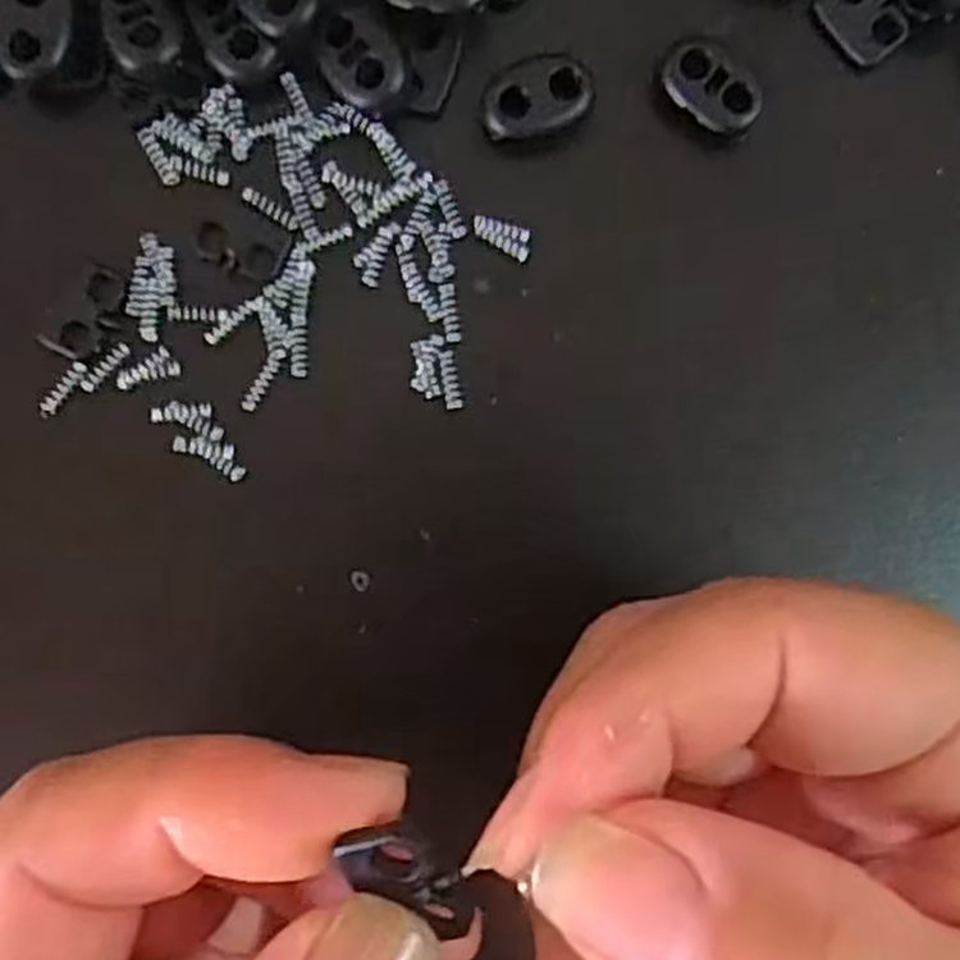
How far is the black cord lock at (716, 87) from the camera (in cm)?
19.1
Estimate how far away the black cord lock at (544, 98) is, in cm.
18.9
